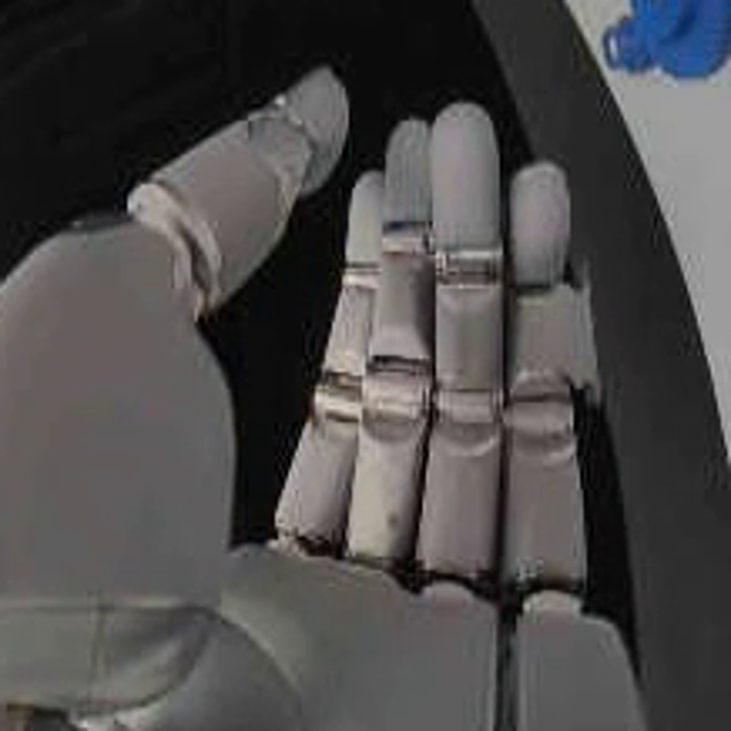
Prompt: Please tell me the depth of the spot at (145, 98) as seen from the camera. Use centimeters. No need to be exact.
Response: Roughly 75 cm.

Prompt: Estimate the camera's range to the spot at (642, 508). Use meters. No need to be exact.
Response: 0.28 m from the camera.

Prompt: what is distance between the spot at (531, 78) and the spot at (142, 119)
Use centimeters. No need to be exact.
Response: Somewhere around 73 cm.

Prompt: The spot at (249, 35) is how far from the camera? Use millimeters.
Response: I'd estimate 739 mm.

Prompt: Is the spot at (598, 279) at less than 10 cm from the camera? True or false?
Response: False

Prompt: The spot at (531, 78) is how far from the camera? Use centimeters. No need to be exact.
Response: Estimated at 32 cm.

